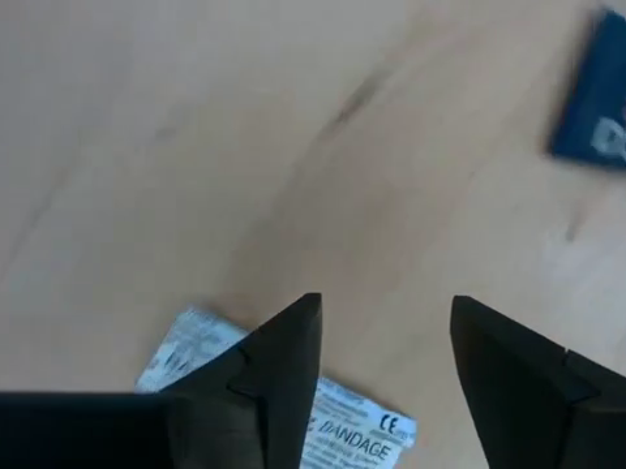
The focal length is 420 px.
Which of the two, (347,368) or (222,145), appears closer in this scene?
(222,145)

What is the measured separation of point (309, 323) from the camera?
8.7 cm

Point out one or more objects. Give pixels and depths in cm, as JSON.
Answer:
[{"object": "white printed bandage packet", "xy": [351, 433], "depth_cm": 14.2}]

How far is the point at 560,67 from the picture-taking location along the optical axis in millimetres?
127

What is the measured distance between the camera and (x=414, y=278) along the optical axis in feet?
0.44

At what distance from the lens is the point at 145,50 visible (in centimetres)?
10.8

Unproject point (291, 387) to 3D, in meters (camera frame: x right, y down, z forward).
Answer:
(-0.004, 0.027, 0.074)

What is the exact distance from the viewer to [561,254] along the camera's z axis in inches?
5.60

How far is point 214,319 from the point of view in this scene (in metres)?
0.13

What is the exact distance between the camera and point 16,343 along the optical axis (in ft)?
0.39

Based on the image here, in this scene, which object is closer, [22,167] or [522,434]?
[522,434]

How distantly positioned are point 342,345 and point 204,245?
53mm

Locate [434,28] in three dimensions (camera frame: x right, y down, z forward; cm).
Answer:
(3.5, -5.9, 11.8)

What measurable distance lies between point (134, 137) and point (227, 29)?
1.44 inches

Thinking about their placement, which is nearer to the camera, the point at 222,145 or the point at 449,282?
the point at 222,145

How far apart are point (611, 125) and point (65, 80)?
0.15m

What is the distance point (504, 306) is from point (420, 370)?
3.7cm

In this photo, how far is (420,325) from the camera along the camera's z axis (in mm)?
138
